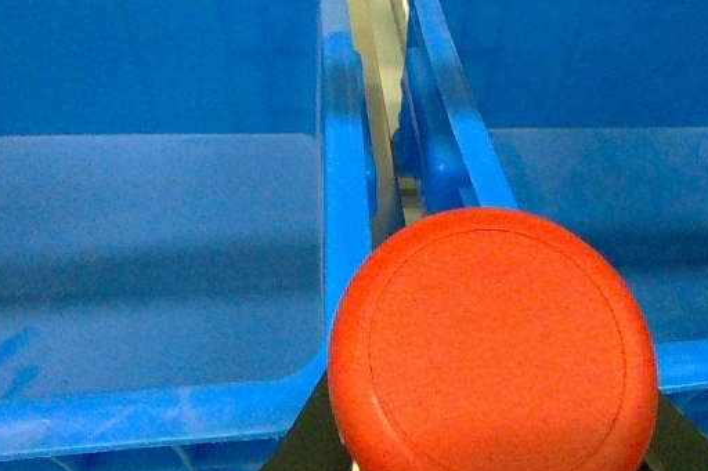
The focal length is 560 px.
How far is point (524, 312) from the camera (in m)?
0.064
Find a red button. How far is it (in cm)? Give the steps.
Pixel: (492, 362)
Opposite edges: (329, 357), (654, 357)
Size in the image = 654 - 329 = 325 px
Real size ≈ 3.6 cm
Distance = focal length × real size / size in the image = 560 × 3.6 / 325 = 6.2 cm
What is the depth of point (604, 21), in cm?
43.1
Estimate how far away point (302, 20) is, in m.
0.385
